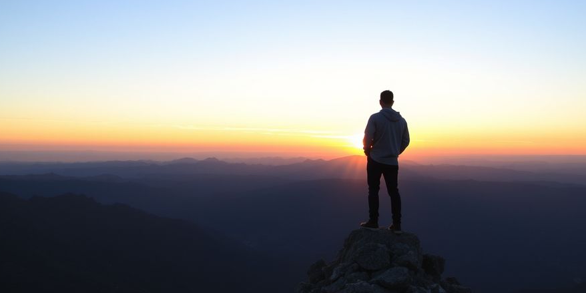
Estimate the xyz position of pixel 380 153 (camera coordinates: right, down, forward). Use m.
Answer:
(2.03, 0.15, 9.42)

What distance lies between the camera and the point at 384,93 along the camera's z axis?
9464 millimetres

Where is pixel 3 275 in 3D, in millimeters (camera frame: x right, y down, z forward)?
(-47850, 21442, 67157)

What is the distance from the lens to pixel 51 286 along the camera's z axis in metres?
70.0

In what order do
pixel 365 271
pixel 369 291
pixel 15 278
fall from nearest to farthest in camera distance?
pixel 369 291
pixel 365 271
pixel 15 278

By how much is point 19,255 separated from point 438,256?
90.6 meters

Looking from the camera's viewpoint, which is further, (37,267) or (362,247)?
(37,267)

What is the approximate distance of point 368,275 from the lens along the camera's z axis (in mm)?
9805

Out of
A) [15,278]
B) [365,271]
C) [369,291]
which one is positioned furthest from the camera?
[15,278]

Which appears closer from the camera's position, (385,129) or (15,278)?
(385,129)

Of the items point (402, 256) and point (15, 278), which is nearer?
point (402, 256)

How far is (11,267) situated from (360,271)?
272 feet

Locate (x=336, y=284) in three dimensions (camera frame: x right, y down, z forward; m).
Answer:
(1.09, 3.47, 10.25)

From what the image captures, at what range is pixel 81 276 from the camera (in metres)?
78.7

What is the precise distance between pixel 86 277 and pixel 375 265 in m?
84.2

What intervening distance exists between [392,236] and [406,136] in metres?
2.73

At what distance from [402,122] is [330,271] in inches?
196

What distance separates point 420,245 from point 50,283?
7871cm

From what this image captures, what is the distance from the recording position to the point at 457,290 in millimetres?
10763

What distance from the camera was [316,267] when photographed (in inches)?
534

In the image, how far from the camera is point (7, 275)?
67.8 metres

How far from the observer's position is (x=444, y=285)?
1091 centimetres

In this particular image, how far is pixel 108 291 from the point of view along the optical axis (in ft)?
248
